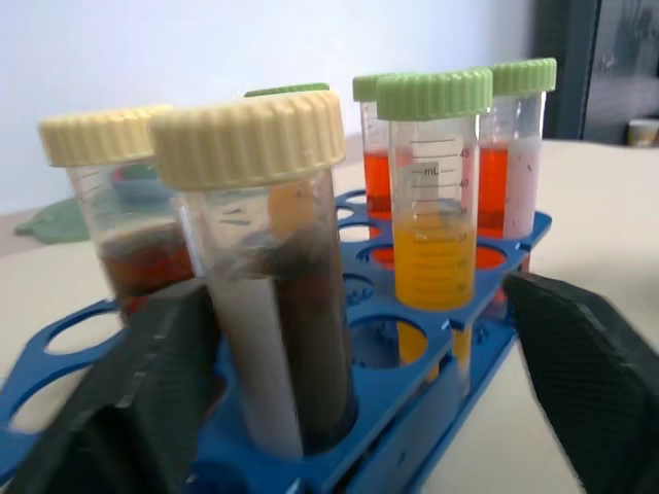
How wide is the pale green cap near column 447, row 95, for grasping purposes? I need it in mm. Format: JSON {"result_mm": 12}
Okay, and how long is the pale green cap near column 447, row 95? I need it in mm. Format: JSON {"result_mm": 32}
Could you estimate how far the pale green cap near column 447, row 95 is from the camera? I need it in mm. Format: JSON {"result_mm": 107}
